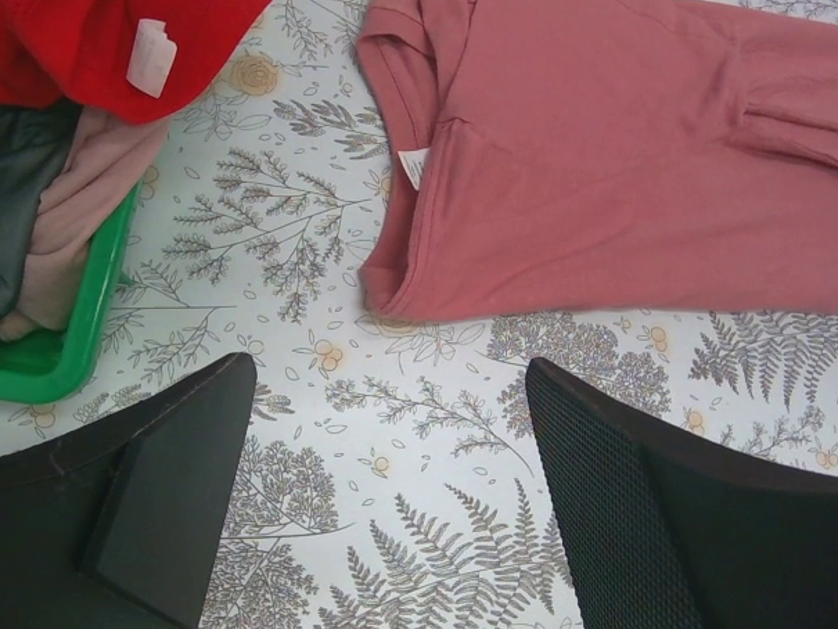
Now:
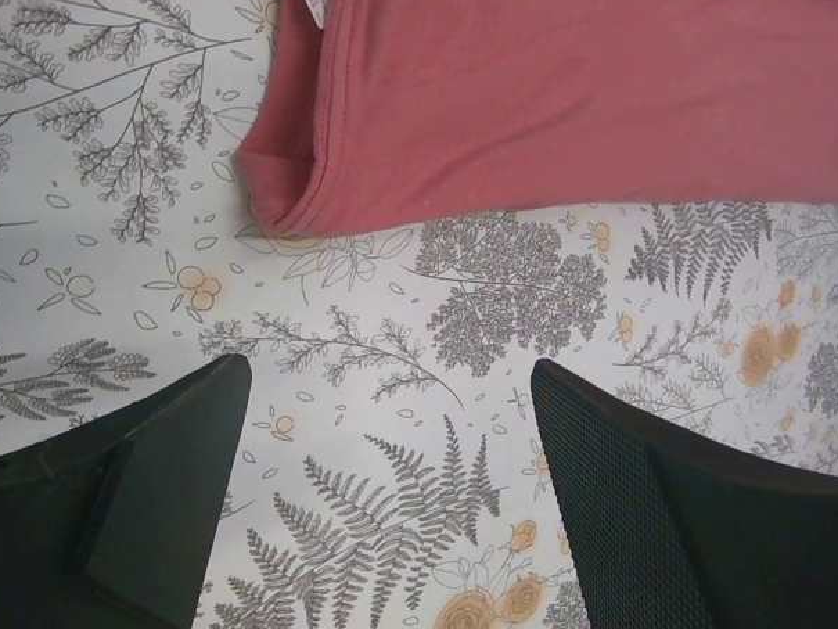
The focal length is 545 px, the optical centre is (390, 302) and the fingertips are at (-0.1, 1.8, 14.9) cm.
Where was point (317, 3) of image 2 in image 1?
[415, 176]
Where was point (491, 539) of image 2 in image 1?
[567, 611]
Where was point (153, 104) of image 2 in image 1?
[309, 238]
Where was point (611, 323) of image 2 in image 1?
[678, 417]
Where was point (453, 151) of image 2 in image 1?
[514, 266]
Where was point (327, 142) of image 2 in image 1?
[417, 255]
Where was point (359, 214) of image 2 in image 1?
[441, 306]
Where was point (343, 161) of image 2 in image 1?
[428, 267]
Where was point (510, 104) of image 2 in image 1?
[560, 234]
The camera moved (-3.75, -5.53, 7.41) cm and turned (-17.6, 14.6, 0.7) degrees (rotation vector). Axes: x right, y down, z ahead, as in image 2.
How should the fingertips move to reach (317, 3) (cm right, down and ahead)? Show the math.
Match in image 1: (415, 176)
Lens distortion: small
Corrected for the turn = (415, 176) rotated by (17.6, -14.6, -0.7) degrees = (264, -26)
Disparity in x = 264 - 317 = -53 px
Pixels from centre = 264 - 390 = -126 px
Depth = (focal length * move right - pixels from centre * move ahead) / disparity = (545 * (-3.75) - (-126) * 7.41) / (-53) = (-2043.75 - (-933.66)) / (-53) = -1110.09 / (-53) = 20.9 cm
Right of the camera = (x - centre x) * depth / focal length = (317 - 390) * 20.9 / 545 = -2.8 cm
Down from the camera = (y - centre y) * depth / focal length = (3 - 302) * 20.9 / 545 = -11.5 cm
From the fingertips = (right, down, depth) - fingertips = (-2.8, -11.5, 20.9) - (-0.1, 1.8, 14.9) = (-2.7, -13.3, 6.0) cm
Is that point where the fingertips would close? no
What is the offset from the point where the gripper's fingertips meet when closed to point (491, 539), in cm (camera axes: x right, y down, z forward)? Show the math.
Match in image 1: (567, 611)
Lens distortion: small
Corrected for the turn = (567, 611) rotated by (17.6, -14.6, -0.7) degrees = (413, 407)
Disparity in y = 407 - 539 = -132 px
Pixels from centre = 407 - 302 = 105 px
Depth = (focal length * move down - pixels from centre * move ahead) / disparity = (545 * (-5.53) - 105 * 7.41) / (-132) = (-3013.85 - 778.05) / (-132) = -3791.9 / (-132) = 28.7 cm
Right of the camera = (x - centre x) * depth / focal length = (491 - 390) * 28.7 / 545 = 5.3 cm
Down from the camera = (y - centre y) * depth / focal length = (539 - 302) * 28.7 / 545 = 12.5 cm
From the fingertips = (right, down, depth) - fingertips = (5.3, 12.5, 28.7) - (-0.1, 1.8, 14.9) = (5.4, 10.7, 13.8) cm
Is that point where the fingertips would close? no
